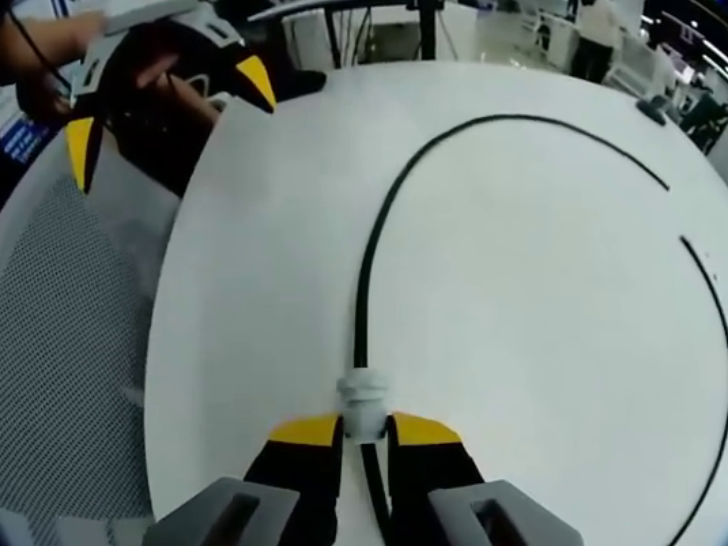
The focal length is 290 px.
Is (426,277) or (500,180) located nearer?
(426,277)

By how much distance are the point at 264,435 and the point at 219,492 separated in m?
0.110

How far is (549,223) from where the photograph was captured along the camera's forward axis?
0.201 meters

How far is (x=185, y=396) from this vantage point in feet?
0.501

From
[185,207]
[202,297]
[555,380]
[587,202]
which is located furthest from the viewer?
[185,207]

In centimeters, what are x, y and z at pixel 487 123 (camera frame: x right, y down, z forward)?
(14.6, -17.5, 28.3)

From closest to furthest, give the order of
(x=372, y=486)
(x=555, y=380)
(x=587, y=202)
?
(x=372, y=486) < (x=555, y=380) < (x=587, y=202)

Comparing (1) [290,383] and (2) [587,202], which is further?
(2) [587,202]

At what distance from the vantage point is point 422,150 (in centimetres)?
25.1

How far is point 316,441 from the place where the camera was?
0.078 metres

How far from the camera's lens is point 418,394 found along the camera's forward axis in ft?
0.486

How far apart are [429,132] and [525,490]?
1.044ft

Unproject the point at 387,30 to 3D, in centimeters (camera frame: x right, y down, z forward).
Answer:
(20.3, -192.5, 168.2)

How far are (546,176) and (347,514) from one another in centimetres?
31.5

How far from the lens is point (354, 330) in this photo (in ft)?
0.561

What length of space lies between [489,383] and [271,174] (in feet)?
0.829

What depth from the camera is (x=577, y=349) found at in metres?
0.148

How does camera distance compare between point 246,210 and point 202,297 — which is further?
point 246,210

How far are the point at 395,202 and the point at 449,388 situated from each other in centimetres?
14.4

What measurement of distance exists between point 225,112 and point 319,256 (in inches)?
13.84

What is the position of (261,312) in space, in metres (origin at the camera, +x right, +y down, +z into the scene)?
(-0.068, 0.026, 0.182)

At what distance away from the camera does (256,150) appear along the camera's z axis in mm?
287

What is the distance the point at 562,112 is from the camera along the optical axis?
0.309 meters
